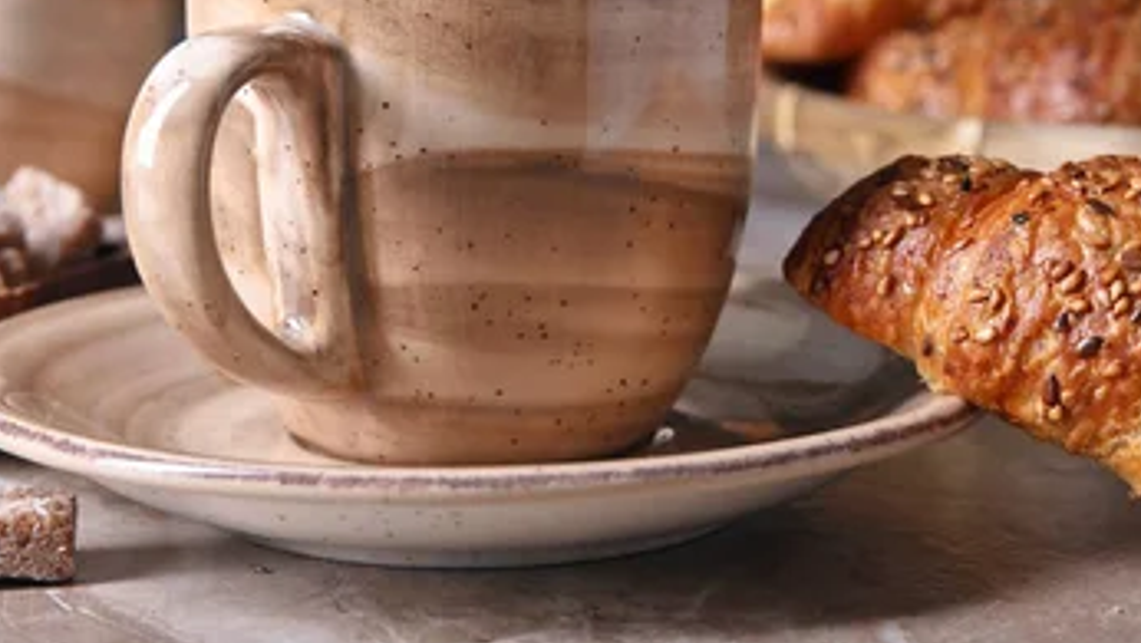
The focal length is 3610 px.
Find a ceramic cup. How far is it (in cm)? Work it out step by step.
Position in the image: (453, 176)
Endpoints: (130, 222), (750, 136)
Apparent span = sqrt((750 - 130)^2 + (222 - 136)^2) = 626 px
True span ≈ 8.9 cm
Depth = focal length * true span / apparent span = 3610 * 8.9 / 626 = 51.3 cm
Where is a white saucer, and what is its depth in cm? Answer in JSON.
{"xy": [443, 519], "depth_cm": 49.0}
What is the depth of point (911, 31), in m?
0.793
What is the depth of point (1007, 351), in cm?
52.0
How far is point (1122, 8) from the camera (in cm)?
73.4
